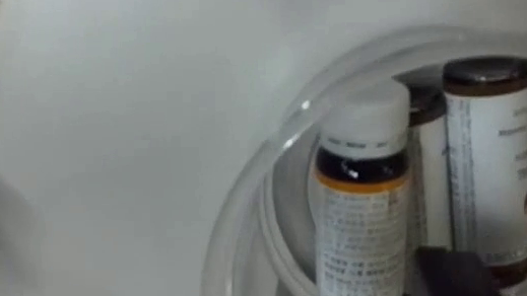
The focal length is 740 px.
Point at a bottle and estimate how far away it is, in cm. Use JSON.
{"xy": [364, 243], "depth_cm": 18.8}
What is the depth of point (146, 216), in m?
0.229
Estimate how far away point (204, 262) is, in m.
0.236
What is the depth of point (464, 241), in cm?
21.1
